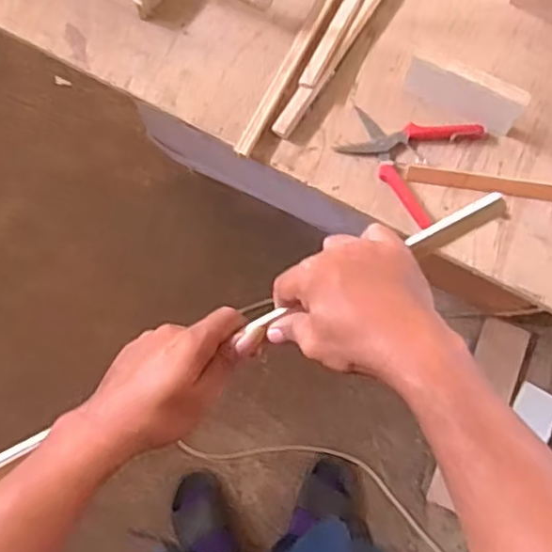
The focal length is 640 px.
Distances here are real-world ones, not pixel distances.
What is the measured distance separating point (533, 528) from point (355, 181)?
48.7 centimetres

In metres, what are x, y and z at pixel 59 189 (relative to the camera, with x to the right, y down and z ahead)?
(-0.516, -0.210, 1.525)

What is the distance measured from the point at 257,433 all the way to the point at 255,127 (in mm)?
860

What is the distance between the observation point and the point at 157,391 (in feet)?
1.530

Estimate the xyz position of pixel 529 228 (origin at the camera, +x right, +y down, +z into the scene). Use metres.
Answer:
(0.308, -0.060, 0.771)

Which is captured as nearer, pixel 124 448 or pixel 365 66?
pixel 124 448

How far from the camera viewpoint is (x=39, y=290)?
149.9 cm

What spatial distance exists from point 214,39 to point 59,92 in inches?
33.02

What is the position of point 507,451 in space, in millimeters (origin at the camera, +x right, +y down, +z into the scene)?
(136, 102, 385)

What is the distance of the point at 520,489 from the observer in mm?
378

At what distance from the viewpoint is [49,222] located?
152.3cm

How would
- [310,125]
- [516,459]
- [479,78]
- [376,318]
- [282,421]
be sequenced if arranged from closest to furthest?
[516,459], [376,318], [479,78], [310,125], [282,421]

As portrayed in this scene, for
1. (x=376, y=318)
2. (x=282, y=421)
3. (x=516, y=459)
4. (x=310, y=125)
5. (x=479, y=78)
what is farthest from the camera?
(x=282, y=421)

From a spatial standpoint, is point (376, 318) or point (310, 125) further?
point (310, 125)

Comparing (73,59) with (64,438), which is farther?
(73,59)

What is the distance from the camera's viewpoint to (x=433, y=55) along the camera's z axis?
28.49 inches

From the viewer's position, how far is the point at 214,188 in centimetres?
149.0

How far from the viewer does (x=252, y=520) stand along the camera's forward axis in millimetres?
1373

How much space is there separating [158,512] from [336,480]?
0.386 m

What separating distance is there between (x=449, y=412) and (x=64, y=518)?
0.256m

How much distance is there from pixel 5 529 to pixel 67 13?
2.137ft

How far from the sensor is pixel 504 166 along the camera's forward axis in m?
0.783

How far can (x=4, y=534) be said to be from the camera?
412 mm
